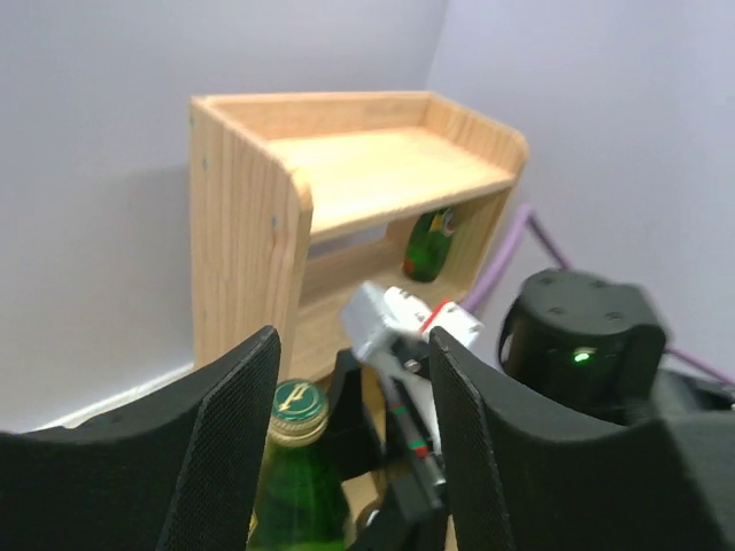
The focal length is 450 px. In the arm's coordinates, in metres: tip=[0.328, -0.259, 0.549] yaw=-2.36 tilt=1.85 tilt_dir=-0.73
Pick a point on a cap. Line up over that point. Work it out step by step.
Cap: at (300, 413)
Where the gripper would land: (304, 520)
Gap right in the image ≈ -0.011 m
Gap up in the image ≈ 0.018 m
Image right, in the arm's axes = (cos(yaw), sin(yaw)) = (cos(-2.36), sin(-2.36)) = (-0.710, -0.704)
Image up, in the arm's axes = (-sin(yaw), cos(yaw)) = (0.704, -0.710)
Move = gap right * image right + gap up * image up = -0.011 * (-0.710, -0.704) + 0.018 * (0.704, -0.710) = (0.020, -0.005) m
Target = tip + move = (0.328, -0.259) + (0.020, -0.005) = (0.348, -0.264) m
Length of the move = sqrt(0.020^2 + (-0.005)^2) = 0.021 m
Lined up to begin with (within 0.02 m)? 0.021 >= 0.02, so no
